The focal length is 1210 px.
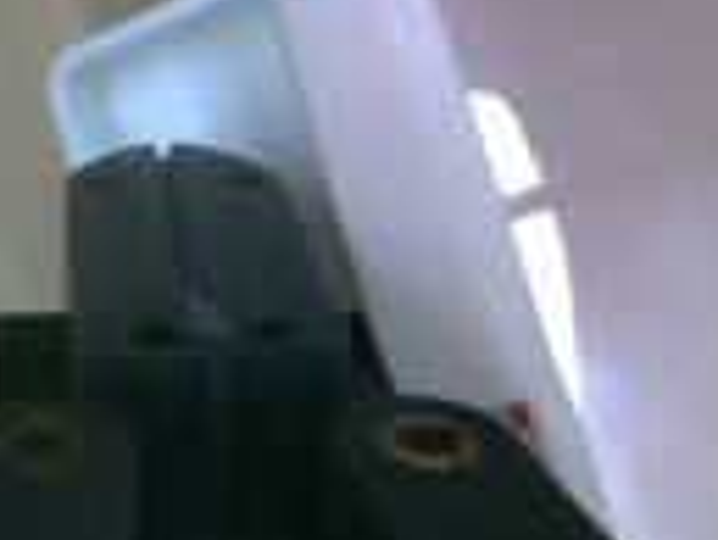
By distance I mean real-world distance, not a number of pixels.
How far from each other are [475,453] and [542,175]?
0.145 meters

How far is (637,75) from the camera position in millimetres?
216

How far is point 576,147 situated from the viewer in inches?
8.50

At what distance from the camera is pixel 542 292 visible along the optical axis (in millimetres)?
217

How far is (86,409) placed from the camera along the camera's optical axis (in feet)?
0.241

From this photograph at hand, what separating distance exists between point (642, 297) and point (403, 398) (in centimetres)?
14.3

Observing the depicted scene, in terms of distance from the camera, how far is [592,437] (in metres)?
0.217

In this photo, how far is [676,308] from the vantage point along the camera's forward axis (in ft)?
0.712

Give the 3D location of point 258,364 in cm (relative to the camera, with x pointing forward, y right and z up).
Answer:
(8.1, -0.7, -0.6)

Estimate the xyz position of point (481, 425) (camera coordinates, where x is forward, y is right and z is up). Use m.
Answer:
(0.078, 0.007, -0.009)

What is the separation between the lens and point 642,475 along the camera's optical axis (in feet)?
0.711

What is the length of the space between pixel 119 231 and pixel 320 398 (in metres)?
0.022

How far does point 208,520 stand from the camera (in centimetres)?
8.2

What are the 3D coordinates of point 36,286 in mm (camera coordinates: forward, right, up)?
(212, -58, -3)

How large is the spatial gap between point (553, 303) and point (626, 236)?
1.6 centimetres

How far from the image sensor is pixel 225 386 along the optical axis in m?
0.081

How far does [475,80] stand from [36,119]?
77 mm
